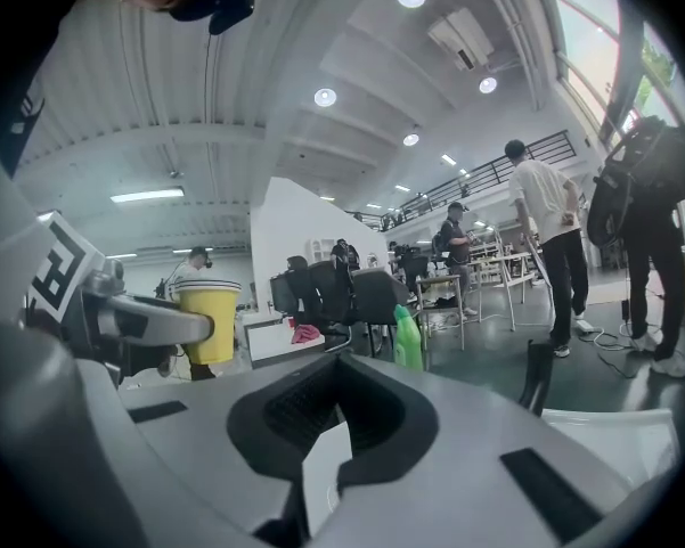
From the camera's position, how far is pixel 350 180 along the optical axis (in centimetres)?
725.4

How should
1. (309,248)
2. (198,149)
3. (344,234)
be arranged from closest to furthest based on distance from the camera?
(198,149), (309,248), (344,234)

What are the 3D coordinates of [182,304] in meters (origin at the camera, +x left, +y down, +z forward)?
(0.155, 0.031, 0.131)

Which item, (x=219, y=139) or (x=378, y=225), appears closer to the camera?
(x=219, y=139)

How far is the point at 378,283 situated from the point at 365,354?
844 millimetres

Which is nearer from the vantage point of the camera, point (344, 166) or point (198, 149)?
point (198, 149)

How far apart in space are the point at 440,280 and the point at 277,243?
9.875ft

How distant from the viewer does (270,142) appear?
1.477 meters

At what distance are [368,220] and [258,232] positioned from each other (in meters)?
5.058

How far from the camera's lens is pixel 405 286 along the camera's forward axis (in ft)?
3.757

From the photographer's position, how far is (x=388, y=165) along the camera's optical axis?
6081 mm

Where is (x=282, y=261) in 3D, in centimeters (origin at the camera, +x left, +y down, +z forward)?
(120.2, -24.7, 331.1)

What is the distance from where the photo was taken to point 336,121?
4169mm

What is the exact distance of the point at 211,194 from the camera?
240.6 cm

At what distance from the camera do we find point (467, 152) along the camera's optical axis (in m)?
4.022

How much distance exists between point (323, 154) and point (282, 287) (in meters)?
5.514

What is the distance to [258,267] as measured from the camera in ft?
9.175

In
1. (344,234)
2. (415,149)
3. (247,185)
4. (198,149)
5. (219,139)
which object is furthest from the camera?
(415,149)

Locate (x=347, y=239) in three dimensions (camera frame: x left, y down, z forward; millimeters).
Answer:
(-120, -895, 4443)

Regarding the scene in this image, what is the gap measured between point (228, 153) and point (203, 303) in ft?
8.528

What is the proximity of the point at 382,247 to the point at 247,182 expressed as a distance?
399.6cm

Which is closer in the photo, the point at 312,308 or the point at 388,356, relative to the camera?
the point at 388,356

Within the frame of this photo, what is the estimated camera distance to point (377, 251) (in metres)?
4.996
